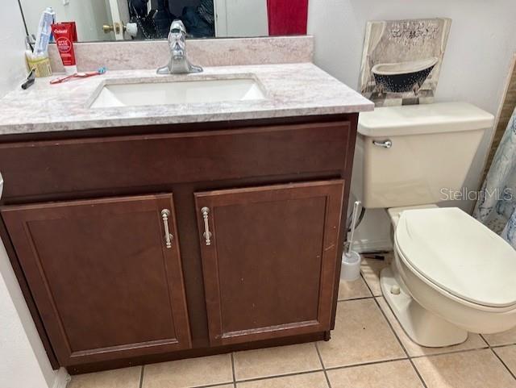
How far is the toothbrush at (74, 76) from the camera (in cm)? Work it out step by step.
Opposite edges: (50, 82), (106, 70)
Physical size parallel to the image plane ≈ 18.6 cm
Size in the image = √((106 - 50)² + (82 - 70)²) = 57 px
Focal length ≈ 400 px
Depth = focal length × physical size / size in the image = 400 × 18.6 / 57 = 130.5 cm
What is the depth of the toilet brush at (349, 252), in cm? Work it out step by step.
Opposite edges: (356, 200), (349, 281)
Physical size parallel to the image plane ≈ 34.9 cm
Size in the image = √((356 - 349)² + (281 - 200)²) = 81 px
Depth = focal length × physical size / size in the image = 400 × 34.9 / 81 = 172.3 cm
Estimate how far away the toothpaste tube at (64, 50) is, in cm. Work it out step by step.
Opposite edges: (62, 21), (69, 73)
Physical size parallel to the image plane ≈ 17.1 cm
Size in the image = √((69 - 62)² + (73 - 21)²) = 52 px
Depth = focal length × physical size / size in the image = 400 × 17.1 / 52 = 131.5 cm
